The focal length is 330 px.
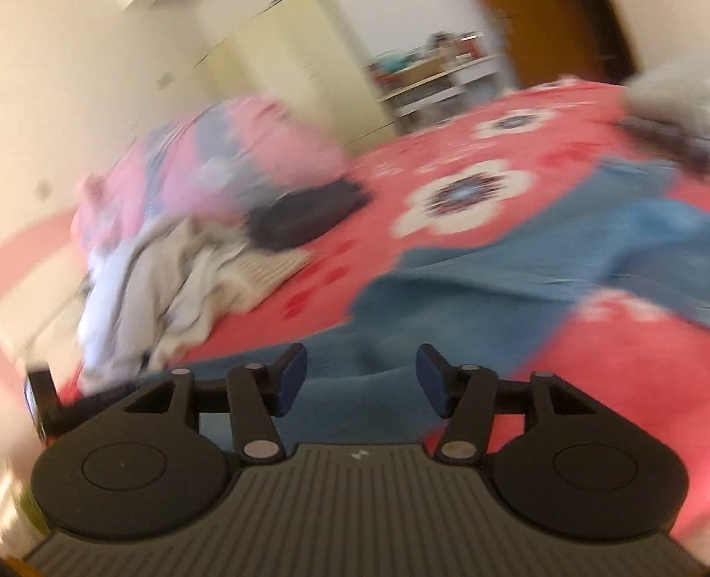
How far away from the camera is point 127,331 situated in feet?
1.76

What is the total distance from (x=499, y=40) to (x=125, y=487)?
2.49 m

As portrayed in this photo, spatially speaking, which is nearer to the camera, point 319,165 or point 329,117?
point 319,165

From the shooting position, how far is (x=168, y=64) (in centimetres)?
169.2

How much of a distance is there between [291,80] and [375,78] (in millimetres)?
578

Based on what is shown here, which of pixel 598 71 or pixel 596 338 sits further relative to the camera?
pixel 598 71

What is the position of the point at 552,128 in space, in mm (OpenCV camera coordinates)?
(439, -350, 591)

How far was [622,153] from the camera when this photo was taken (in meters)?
0.38

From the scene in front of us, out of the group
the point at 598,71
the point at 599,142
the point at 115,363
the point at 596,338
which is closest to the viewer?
the point at 596,338

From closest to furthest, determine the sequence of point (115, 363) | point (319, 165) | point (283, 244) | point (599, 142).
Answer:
point (599, 142) < point (115, 363) < point (283, 244) < point (319, 165)

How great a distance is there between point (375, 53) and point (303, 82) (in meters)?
0.62

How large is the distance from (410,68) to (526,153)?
177.5 cm

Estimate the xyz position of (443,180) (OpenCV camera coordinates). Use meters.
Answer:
(0.176, -0.214, 0.630)

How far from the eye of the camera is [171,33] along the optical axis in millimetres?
1721

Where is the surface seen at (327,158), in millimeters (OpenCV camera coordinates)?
(-92, -430, 1056)

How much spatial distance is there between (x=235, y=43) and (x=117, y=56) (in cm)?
85.3

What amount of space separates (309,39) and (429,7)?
948 mm

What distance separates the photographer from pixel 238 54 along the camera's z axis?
185.1cm

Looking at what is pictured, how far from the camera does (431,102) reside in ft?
6.32

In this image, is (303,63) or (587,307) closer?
(587,307)

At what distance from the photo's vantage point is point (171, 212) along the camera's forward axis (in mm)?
910

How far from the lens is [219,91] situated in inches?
82.13

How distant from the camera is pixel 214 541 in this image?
0.04 meters
